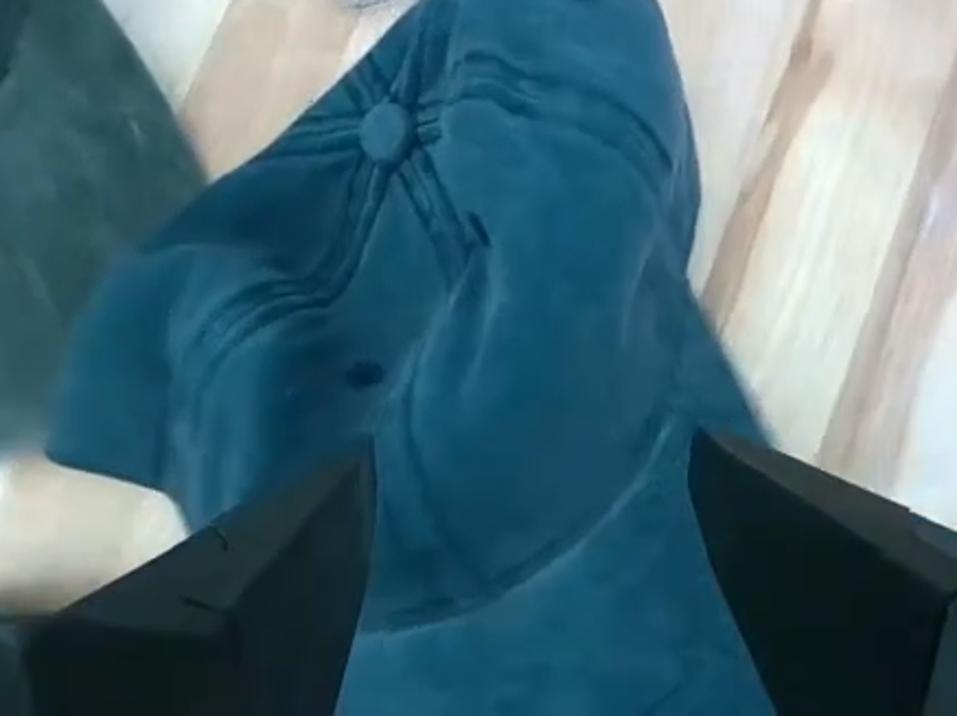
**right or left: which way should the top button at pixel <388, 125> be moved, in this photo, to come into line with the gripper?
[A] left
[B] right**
B

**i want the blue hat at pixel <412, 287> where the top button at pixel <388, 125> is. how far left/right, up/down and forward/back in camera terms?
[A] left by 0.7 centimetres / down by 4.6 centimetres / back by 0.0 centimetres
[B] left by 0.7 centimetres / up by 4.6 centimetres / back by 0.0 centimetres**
B

